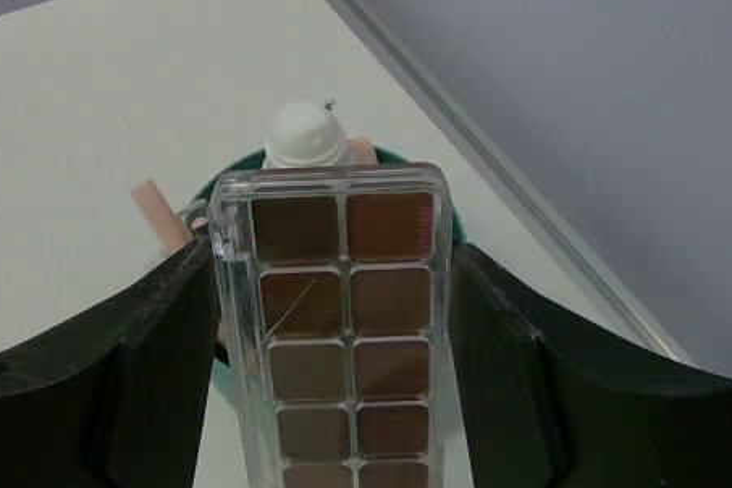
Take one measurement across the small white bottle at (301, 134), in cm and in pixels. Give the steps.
Real span ~ 3.1 cm
Edge pixels: (269, 134), (344, 134)
Span in the image = 344 - 269 = 75 px
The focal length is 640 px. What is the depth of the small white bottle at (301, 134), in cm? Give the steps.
Distance = focal length * real span / span in the image = 640 * 3.1 / 75 = 26.5 cm
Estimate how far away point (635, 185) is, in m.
0.41
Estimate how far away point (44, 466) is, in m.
0.06
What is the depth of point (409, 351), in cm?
16.0
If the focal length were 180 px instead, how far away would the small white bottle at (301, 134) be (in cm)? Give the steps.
Distance = focal length * real span / span in the image = 180 * 3.1 / 75 = 7.4 cm
